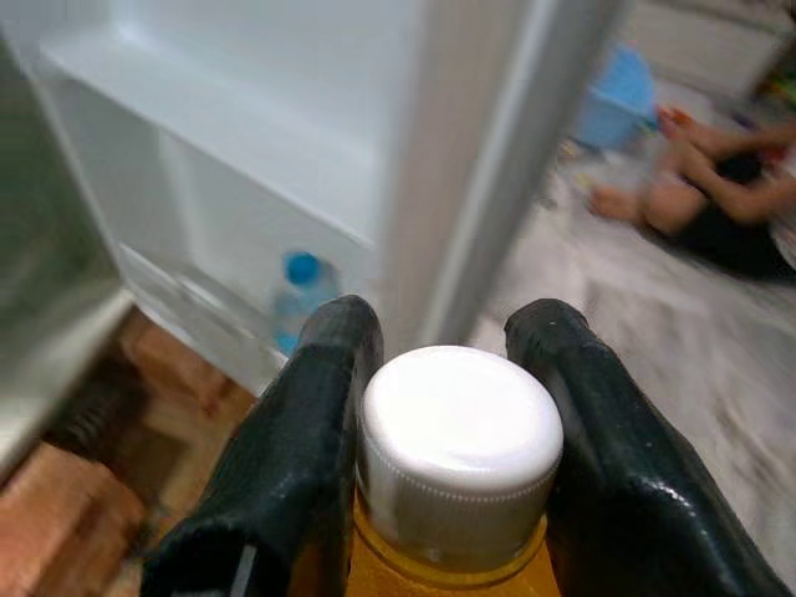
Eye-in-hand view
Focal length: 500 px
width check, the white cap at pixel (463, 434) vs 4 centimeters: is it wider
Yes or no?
No.
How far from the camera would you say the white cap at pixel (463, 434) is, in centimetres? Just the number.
6.6
